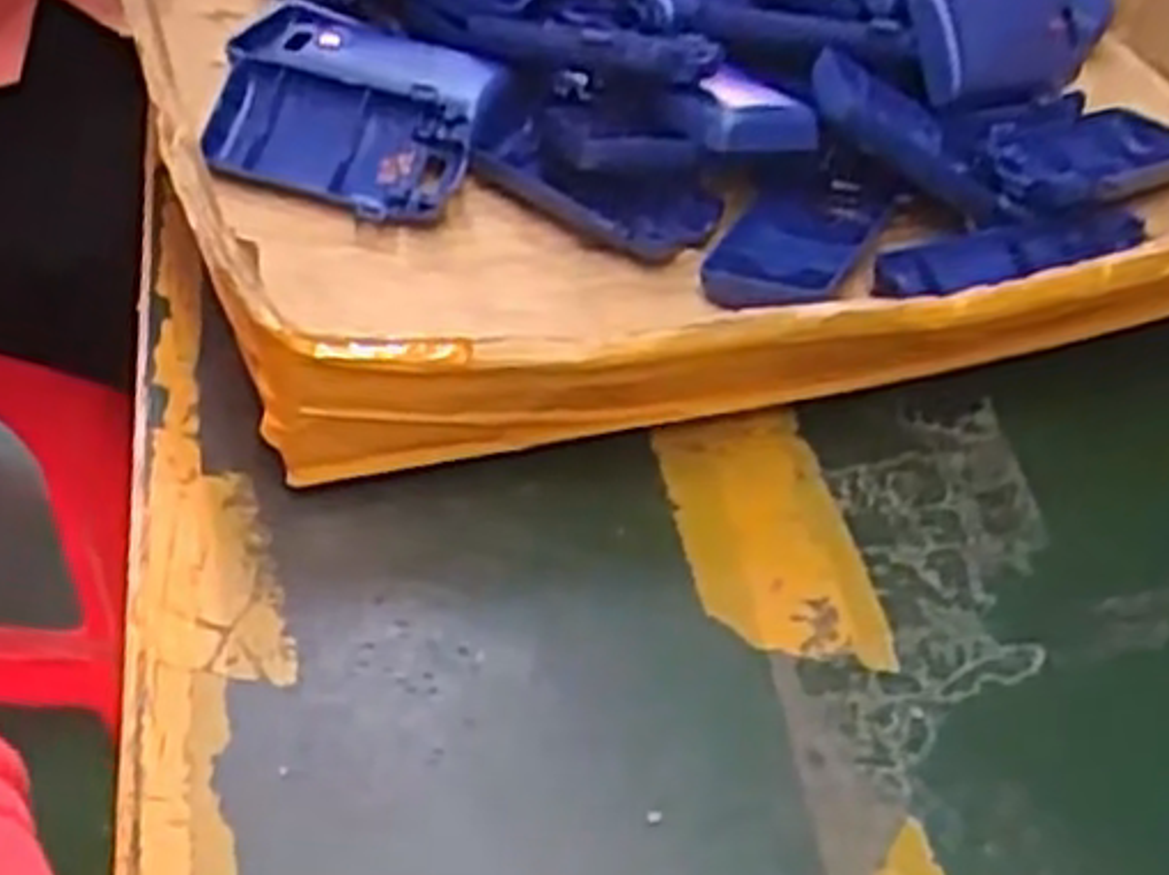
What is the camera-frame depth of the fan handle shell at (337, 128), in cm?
53.6
